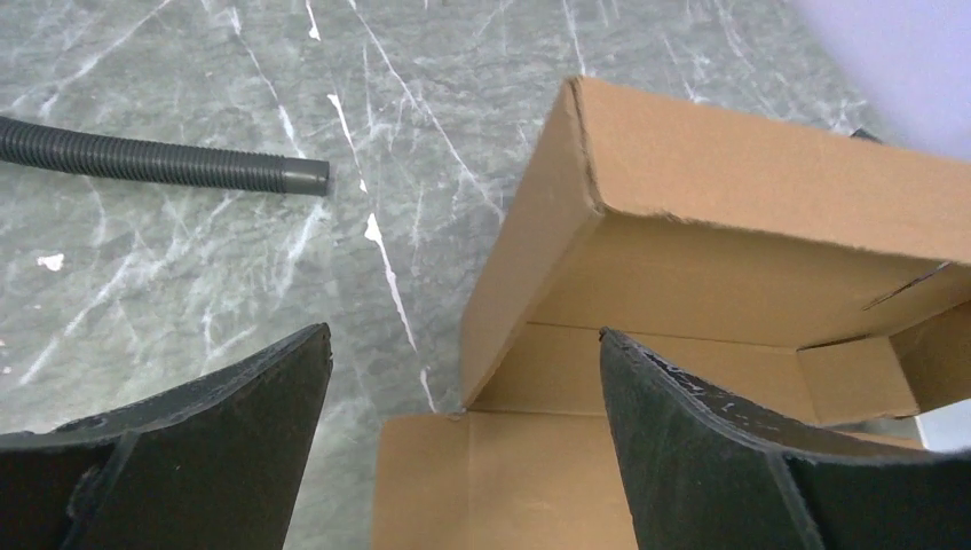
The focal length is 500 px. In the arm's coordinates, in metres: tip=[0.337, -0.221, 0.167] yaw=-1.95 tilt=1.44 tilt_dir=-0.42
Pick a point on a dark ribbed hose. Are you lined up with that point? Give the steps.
Dark ribbed hose: pixel (58, 149)
Spot straight below the gripper: (401, 443)
Error right in the picture ≈ -0.216 m
Error up in the picture ≈ 0.148 m
Picture right, in the arm's axes = (cos(yaw), sin(yaw)) = (cos(-1.95), sin(-1.95)) = (-0.370, -0.929)
Picture up, in the arm's axes = (-sin(yaw), cos(yaw)) = (0.929, -0.370)
Move = error right * picture right + error up * picture up = -0.216 * (-0.370, -0.929) + 0.148 * (0.929, -0.370) = (0.217, 0.146) m
Goal = tip + move = (0.337, -0.221) + (0.217, 0.146) = (0.554, -0.075) m
Distance to move = sqrt(0.217^2 + 0.146^2) = 0.262 m
Lined up (within 0.02 m)? 0.262 >= 0.02, so no
